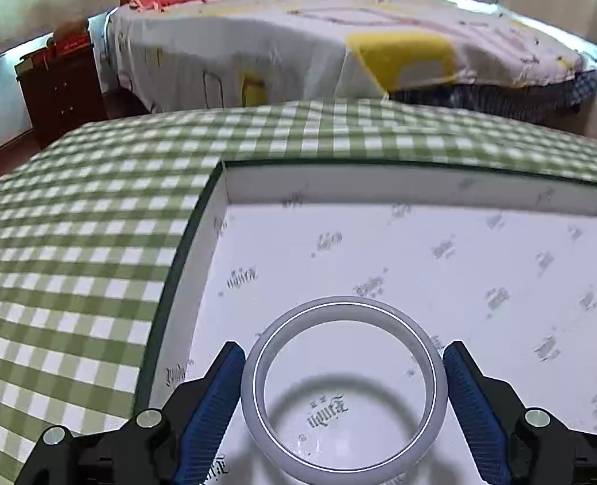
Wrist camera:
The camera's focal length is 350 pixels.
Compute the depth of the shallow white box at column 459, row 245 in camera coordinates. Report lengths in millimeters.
215 mm
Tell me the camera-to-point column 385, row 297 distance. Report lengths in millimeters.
188 mm
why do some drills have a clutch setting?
it lets the drill stop turning the screw once it reaches a set torque, so you don't overdrive or strip it.
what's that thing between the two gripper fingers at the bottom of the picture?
it's a smooth, round ring in a pale grey or whitish colour.
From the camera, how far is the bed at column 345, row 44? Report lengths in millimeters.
403 mm
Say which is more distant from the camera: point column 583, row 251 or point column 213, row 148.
point column 213, row 148
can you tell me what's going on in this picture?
a gripper is holding a pale ring over a shallow white box with a dark green rim, set on a green and white checked cloth, with a bed-like surface under a patterned cover behind it.
